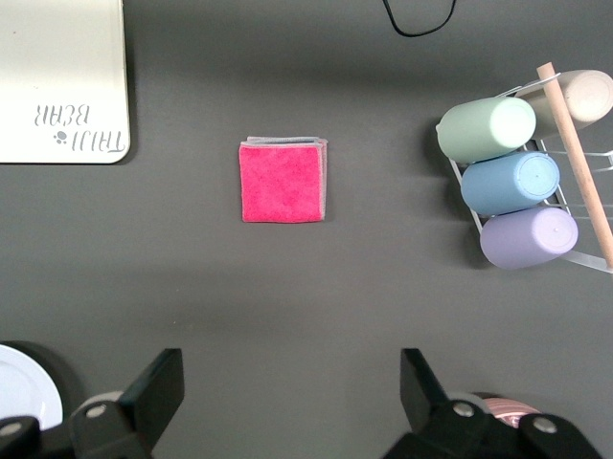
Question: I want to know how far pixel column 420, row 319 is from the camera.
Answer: ~0.576 m

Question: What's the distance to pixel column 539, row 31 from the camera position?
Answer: ~0.518 m

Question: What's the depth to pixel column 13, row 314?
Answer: ~0.584 m

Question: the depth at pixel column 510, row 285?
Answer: ~0.568 m

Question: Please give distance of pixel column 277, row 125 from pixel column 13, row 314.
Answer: ~0.513 m

